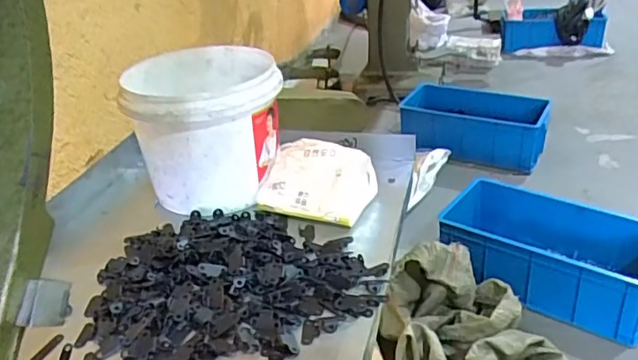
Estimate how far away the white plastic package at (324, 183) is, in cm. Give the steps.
Edges: (270, 171), (377, 192)
Actual span ≈ 12.5 cm
Apparent span = √((377 − 270)² + (192 − 171)²) = 109 px
Focal length ≈ 570 px
Depth = focal length × actual span / apparent span = 570 × 12.5 / 109 = 65.4 cm
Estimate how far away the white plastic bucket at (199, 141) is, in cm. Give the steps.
Edges: (206, 47), (206, 215)
Actual span ≈ 20.8 cm
Apparent span = 215 − 47 = 168 px
Depth = focal length × actual span / apparent span = 570 × 20.8 / 168 = 70.6 cm
